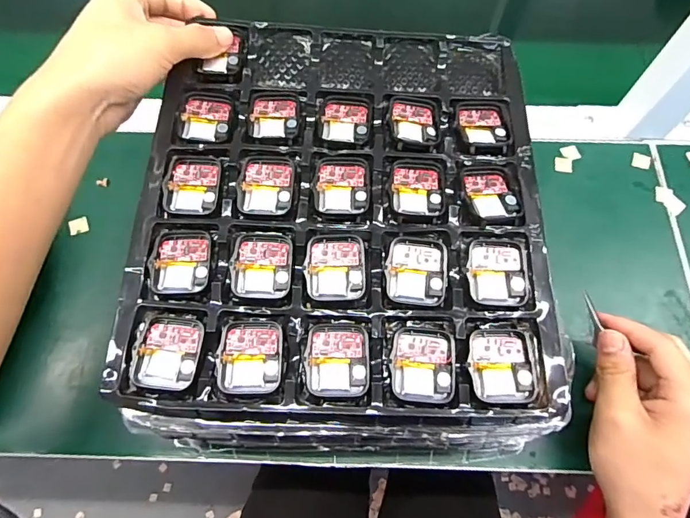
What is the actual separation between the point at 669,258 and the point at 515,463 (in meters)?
0.23

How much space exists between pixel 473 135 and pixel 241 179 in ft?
0.54

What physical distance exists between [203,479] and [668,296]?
0.93 metres

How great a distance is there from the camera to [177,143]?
1.021 feet

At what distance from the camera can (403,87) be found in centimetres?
34.4

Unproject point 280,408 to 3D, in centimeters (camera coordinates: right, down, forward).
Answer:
(-3.6, 8.5, 25.2)

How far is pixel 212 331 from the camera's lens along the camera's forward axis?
0.867ft

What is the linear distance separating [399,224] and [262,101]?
139mm

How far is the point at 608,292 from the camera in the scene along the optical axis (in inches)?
15.24

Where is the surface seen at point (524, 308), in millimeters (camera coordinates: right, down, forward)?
(110, 30, 272)

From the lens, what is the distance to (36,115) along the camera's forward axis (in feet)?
0.82

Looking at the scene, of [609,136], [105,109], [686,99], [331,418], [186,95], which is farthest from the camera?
[609,136]

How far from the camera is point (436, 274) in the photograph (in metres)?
0.28

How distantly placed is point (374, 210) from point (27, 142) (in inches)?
8.06

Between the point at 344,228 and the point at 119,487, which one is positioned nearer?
the point at 344,228

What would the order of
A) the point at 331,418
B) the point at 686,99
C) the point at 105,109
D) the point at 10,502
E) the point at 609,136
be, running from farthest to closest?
the point at 10,502
the point at 609,136
the point at 686,99
the point at 105,109
the point at 331,418

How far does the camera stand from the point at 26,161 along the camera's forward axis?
25.1 cm

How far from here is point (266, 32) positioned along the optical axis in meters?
0.35

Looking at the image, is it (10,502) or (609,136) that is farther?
(10,502)

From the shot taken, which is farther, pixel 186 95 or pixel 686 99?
pixel 686 99

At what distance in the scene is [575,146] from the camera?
43.5cm

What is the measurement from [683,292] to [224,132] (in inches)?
15.77

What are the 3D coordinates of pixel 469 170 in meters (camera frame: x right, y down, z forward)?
(0.085, -0.061, 0.304)
